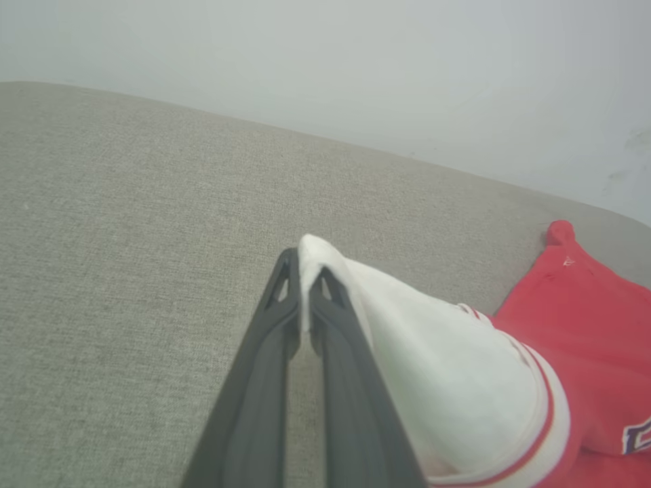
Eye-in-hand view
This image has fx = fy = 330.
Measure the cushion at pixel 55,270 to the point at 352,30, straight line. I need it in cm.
53.2 centimetres
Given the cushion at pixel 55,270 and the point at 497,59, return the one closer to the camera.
The cushion at pixel 55,270
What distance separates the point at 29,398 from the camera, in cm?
14.7 centimetres
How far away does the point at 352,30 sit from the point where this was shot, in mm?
522 millimetres
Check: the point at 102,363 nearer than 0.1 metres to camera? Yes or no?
No
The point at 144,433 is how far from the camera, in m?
0.153 metres
